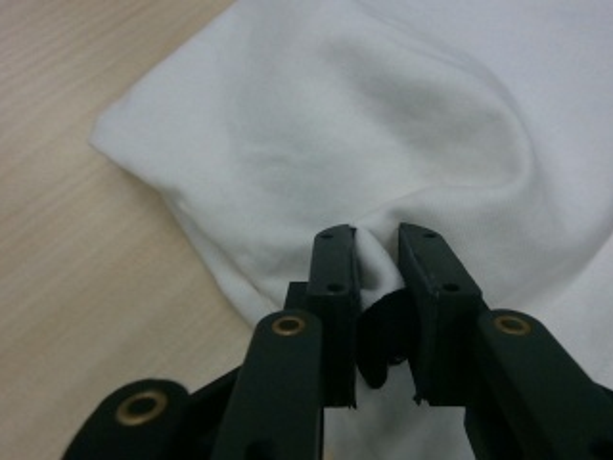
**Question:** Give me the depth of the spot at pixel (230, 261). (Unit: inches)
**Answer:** It's roughly 4.2 inches from the lens.

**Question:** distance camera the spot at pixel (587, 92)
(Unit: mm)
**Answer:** 139 millimetres or so.

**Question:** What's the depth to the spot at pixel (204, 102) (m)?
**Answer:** Around 0.152 metres.

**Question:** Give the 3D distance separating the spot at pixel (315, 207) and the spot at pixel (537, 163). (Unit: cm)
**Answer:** They're about 6.6 centimetres apart.

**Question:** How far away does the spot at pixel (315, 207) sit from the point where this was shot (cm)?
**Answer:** Maybe 11.7 centimetres.

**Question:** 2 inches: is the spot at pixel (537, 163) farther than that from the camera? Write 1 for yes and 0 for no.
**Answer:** 1

